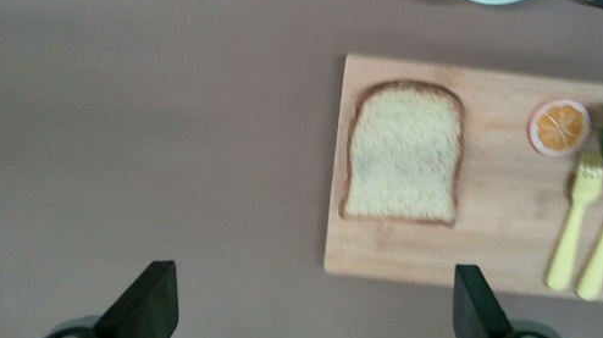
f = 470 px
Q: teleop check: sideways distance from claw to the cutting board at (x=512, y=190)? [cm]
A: Right by 17.4cm
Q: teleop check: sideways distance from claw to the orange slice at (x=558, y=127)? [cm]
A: Right by 20.9cm
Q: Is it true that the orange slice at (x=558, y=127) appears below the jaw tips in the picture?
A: No
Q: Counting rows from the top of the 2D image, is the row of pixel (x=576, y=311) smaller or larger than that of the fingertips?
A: Larger
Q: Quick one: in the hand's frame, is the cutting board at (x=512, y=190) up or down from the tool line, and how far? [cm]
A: Down by 6.2cm
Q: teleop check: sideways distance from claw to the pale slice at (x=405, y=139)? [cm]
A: Right by 6.6cm
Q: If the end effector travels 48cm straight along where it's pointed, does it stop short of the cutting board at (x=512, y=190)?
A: No
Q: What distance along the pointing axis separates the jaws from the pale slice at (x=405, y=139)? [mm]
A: 291mm
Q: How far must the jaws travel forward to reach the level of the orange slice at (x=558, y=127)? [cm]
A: 28.0cm
